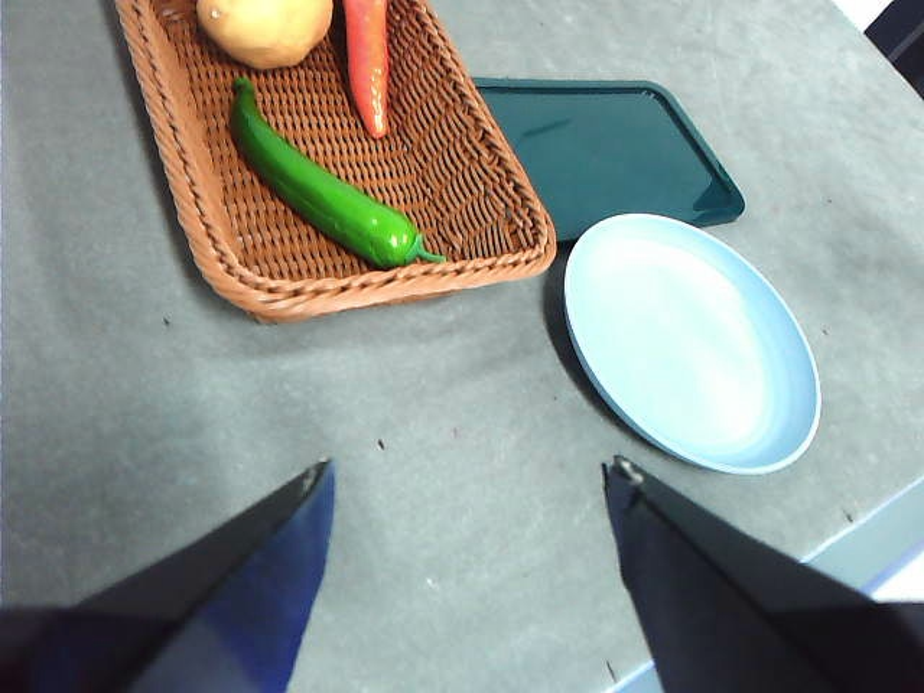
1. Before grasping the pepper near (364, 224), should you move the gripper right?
No
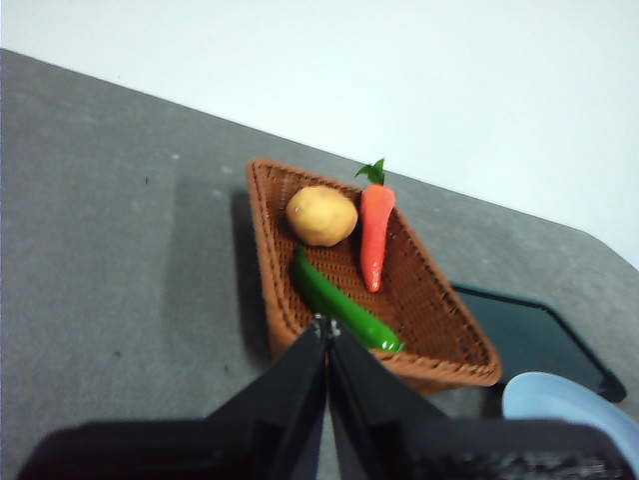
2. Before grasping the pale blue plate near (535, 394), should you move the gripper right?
Yes
